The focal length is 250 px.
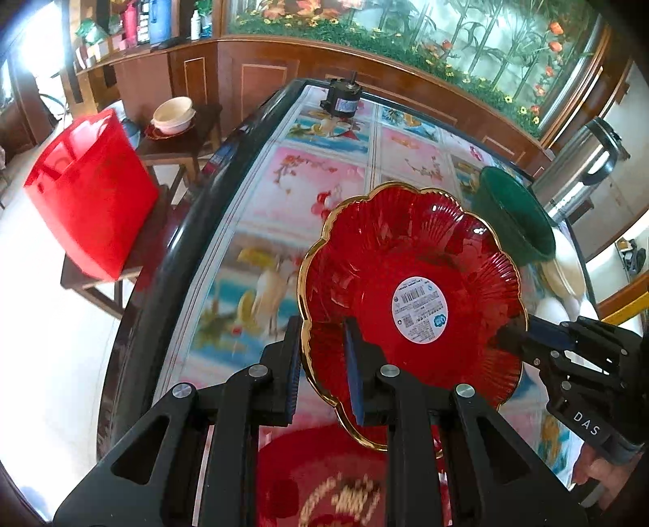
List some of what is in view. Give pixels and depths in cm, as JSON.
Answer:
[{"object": "red scalloped plate", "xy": [410, 292], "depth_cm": 15.0}]

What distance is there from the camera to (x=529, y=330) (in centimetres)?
12.5

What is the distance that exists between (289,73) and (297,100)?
0.793m

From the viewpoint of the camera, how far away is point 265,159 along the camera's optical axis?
295 mm

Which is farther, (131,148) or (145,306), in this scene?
(131,148)

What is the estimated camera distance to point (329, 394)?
0.331ft

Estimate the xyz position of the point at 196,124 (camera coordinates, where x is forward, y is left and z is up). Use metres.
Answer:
(0.719, 0.451, 0.510)

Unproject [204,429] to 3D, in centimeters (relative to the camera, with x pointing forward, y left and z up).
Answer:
(6.3, 3.9, -5.5)

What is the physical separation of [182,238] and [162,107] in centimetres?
77.6

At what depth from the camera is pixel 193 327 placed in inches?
7.38

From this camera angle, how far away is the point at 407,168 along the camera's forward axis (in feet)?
1.129

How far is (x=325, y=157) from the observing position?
318 mm

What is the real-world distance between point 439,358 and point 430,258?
6.9 centimetres

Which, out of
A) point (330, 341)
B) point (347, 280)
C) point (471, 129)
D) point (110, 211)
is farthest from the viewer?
point (471, 129)

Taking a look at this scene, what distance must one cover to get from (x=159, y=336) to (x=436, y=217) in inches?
9.40

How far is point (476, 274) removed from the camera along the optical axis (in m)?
0.159

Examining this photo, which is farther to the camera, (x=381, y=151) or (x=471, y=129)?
(x=471, y=129)

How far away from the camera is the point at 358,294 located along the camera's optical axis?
0.143 m
